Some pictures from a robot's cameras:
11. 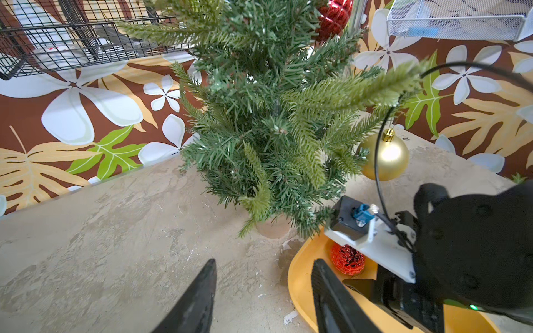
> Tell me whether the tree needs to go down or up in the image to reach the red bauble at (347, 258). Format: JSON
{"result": "down"}
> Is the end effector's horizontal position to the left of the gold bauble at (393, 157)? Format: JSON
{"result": true}
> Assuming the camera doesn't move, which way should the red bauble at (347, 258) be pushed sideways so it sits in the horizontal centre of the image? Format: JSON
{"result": "left"}
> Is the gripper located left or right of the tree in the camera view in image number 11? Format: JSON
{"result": "left"}
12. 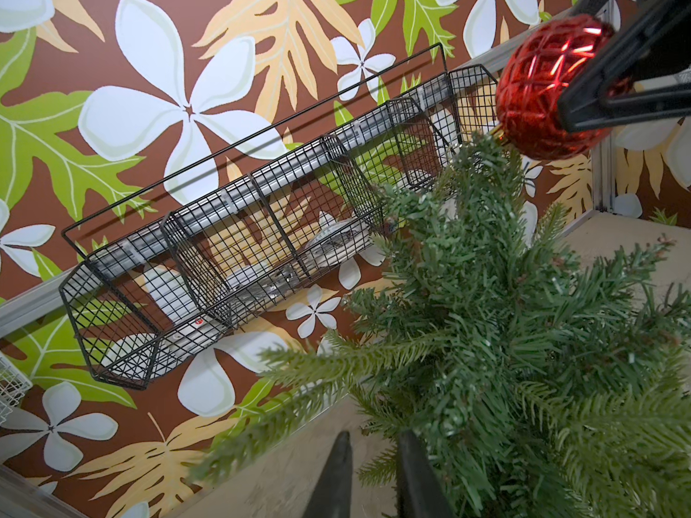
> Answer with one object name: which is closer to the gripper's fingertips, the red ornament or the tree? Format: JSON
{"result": "tree"}
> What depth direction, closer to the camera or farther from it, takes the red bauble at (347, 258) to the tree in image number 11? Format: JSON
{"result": "closer"}
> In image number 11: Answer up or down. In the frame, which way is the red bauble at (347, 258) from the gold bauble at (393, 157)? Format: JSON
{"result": "down"}
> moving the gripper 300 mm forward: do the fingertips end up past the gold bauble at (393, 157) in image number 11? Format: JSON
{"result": true}
